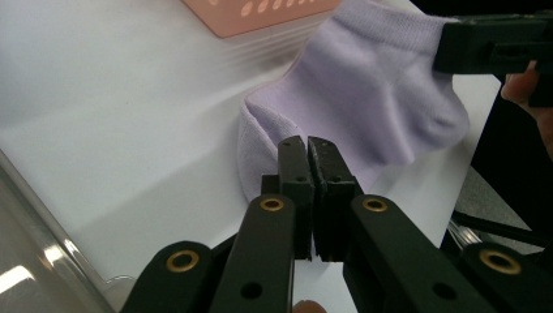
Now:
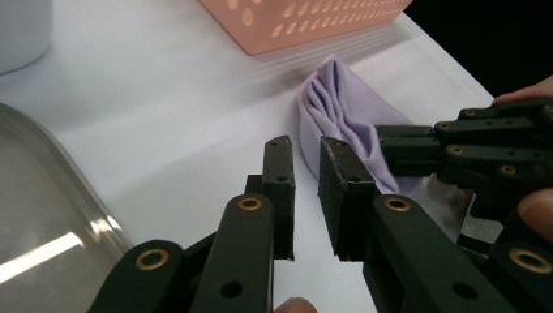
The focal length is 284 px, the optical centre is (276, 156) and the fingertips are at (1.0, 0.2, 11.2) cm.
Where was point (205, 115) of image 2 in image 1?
[170, 104]
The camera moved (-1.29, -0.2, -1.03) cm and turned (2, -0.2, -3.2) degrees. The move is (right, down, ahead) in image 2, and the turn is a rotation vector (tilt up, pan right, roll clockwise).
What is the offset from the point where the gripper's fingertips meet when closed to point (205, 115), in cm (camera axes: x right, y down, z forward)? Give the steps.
In image 1: (170, 104)
Lens distortion: small
Without the rotation = (170, 104) rotated by (-2, 0.2, 3.2) degrees = (175, 108)
Disparity in x = 175 - 205 = -30 px
Pixels from centre = 175 - 276 = -101 px
Depth = (focal length * move right - pixels from centre * move ahead) / disparity = (284 * (-1.29) - (-101) * (-1.03)) / (-30) = (-366.36 - 104.03) / (-30) = -470.39 / (-30) = 15.7 cm
Right of the camera = (x - centre x) * depth / focal length = (205 - 276) * 15.7 / 284 = -3.9 cm
Down from the camera = (y - centre y) * depth / focal length = (115 - 156) * 15.7 / 284 = -2.3 cm
From the fingertips = (right, down, depth) - fingertips = (-3.9, -2.3, 15.7) - (1.0, 0.2, 11.2) = (-4.9, -2.5, 4.5) cm
Is that point where the fingertips would close? no
